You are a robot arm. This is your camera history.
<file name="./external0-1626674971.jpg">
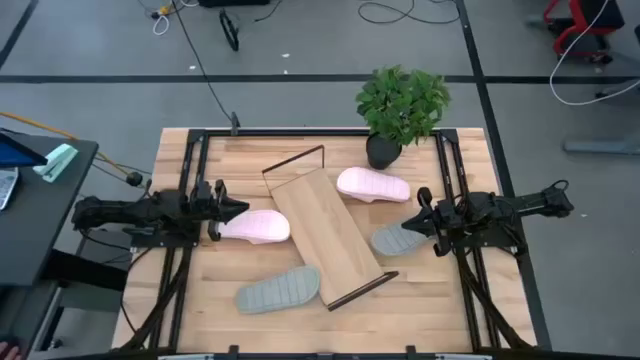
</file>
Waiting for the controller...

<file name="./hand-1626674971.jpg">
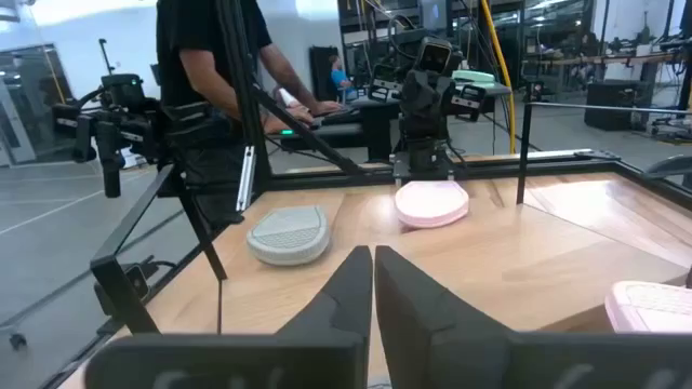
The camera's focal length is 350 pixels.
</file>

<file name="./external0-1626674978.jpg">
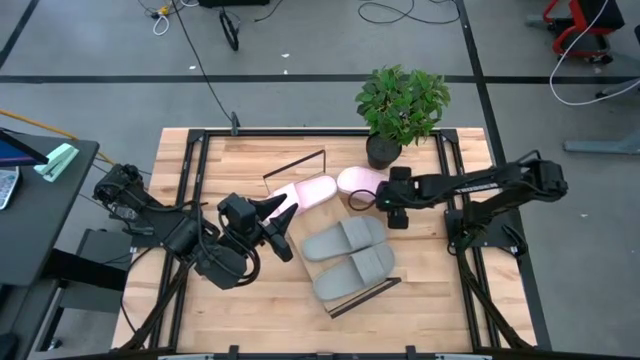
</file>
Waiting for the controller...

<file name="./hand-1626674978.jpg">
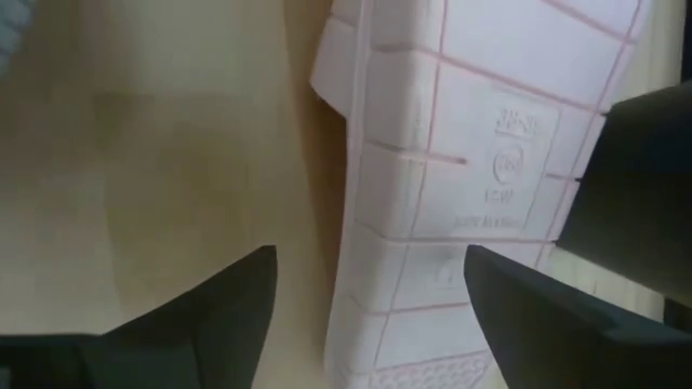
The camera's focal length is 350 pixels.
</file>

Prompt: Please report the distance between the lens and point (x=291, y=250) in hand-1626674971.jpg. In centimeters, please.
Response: Roughly 39.0 centimetres.

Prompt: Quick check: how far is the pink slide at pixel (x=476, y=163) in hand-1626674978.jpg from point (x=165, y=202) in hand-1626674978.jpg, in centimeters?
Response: It comes to 10.8 centimetres.

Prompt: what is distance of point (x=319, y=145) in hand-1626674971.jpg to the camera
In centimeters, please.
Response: Roughly 77.4 centimetres.

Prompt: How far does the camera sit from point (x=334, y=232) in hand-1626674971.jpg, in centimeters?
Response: Point (x=334, y=232) in hand-1626674971.jpg sits about 57.4 centimetres away.

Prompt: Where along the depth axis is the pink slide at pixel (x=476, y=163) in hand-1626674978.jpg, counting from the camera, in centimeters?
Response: I'd say 10.8 centimetres.

